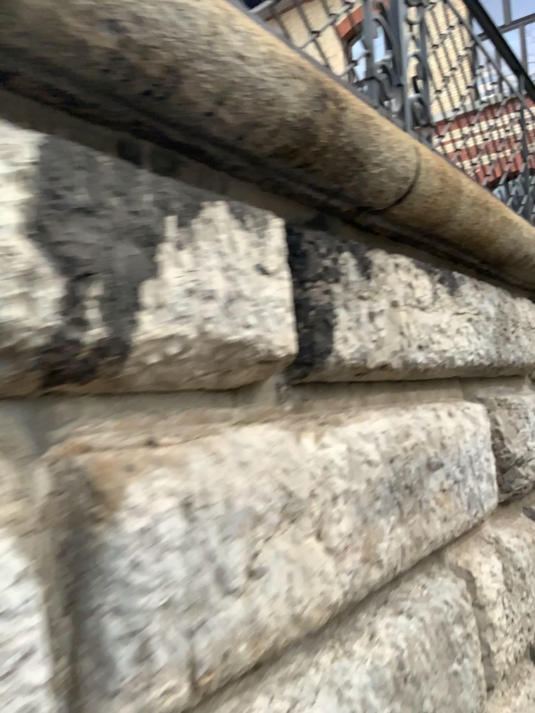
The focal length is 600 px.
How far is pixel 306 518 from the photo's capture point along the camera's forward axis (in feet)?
3.44

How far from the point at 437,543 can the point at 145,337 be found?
3.45ft

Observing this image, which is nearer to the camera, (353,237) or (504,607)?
(353,237)

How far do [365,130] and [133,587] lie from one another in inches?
36.5

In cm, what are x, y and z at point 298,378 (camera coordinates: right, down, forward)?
(7, 6, 123)

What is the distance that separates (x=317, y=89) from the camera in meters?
1.04

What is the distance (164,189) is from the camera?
2.89ft

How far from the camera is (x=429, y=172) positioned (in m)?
1.49

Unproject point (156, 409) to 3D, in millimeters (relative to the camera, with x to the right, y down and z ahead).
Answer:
(-173, 95, 936)

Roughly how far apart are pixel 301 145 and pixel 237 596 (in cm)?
77

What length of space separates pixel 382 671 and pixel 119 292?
34.3 inches

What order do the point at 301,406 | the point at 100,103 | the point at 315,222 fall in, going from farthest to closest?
the point at 315,222 → the point at 301,406 → the point at 100,103

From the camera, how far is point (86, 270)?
2.45ft

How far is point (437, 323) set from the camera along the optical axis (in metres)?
1.67

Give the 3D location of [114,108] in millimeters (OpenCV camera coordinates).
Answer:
(-222, -350, 871)

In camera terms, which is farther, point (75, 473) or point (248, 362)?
point (248, 362)

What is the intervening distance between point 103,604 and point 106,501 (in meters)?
0.12

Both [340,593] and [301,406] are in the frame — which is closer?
[340,593]

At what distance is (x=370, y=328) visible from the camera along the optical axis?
4.50 ft

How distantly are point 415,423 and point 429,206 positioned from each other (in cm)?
57

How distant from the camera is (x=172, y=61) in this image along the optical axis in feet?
2.63

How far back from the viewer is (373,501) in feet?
4.08

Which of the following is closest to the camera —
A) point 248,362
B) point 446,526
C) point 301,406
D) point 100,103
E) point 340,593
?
point 100,103
